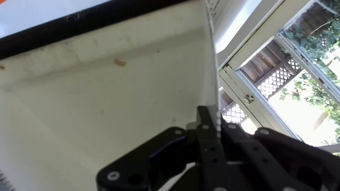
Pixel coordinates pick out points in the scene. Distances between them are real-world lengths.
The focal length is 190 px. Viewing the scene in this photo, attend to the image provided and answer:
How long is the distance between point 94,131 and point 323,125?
14.417 feet

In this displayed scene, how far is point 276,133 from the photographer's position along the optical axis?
119 millimetres

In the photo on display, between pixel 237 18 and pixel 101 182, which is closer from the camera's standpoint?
pixel 101 182

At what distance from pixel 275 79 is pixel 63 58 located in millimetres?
4083

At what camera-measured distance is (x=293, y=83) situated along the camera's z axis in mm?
3621

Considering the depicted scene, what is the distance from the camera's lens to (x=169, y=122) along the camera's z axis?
0.670 ft

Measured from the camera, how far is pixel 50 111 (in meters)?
0.216

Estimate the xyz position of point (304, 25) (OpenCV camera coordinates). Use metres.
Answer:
(2.378, -1.271, 3.487)

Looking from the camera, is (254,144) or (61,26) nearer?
(254,144)

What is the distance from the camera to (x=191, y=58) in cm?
19.1

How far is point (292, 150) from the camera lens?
0.103m

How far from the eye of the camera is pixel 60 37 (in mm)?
188

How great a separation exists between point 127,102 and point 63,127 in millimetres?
80

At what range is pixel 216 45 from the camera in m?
0.454

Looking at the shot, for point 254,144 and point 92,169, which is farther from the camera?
point 92,169

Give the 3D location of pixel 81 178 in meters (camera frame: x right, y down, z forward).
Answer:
(-0.099, 0.091, 0.214)

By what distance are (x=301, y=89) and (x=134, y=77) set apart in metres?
4.170
